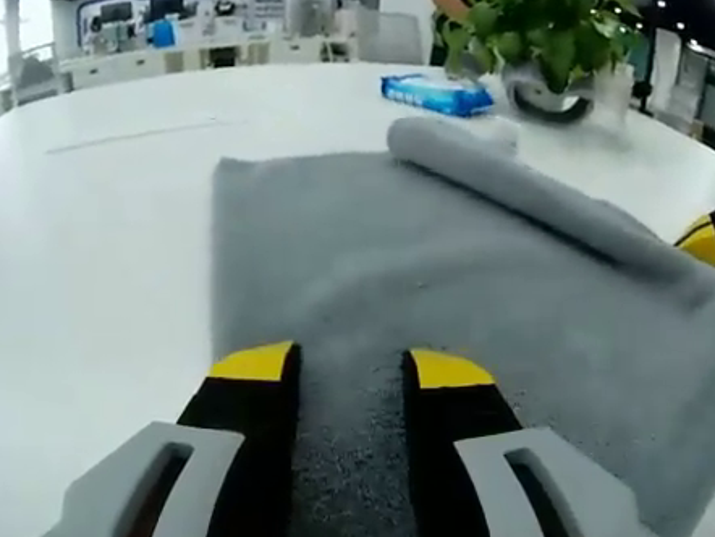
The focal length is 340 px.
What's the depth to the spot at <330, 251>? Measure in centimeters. 18.0 cm
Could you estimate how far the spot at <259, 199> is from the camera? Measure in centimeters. 22.2 cm
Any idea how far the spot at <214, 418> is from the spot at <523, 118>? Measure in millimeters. 590 mm
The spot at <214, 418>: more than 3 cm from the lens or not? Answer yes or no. Yes
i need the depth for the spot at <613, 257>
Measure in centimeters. 17.5 cm
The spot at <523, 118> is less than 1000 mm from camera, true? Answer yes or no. Yes
